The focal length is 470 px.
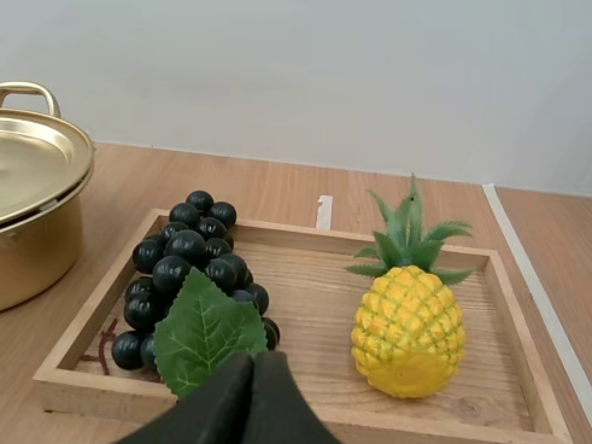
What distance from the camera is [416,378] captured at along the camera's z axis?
225 millimetres

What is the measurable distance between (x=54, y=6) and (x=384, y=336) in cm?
42.1

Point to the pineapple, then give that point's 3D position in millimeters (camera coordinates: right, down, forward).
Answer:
(408, 326), at (53, 50, 218)

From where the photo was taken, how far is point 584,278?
36.0cm

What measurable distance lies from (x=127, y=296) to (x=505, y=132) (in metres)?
0.375

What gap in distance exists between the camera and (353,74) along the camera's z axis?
1.434 feet

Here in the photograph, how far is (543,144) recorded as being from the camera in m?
0.452

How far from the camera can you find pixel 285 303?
0.999 ft

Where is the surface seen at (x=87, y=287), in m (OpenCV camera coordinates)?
(-0.142, 0.045, 0.319)

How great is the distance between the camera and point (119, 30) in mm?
441

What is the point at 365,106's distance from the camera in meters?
0.453

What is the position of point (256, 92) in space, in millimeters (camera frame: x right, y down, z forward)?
(-38, -125, 458)

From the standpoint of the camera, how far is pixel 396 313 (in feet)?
0.734

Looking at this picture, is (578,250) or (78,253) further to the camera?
(578,250)

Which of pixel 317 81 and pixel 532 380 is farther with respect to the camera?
pixel 317 81

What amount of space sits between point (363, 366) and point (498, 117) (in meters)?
0.312

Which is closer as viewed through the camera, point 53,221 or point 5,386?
point 5,386

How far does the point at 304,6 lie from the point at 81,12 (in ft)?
0.669
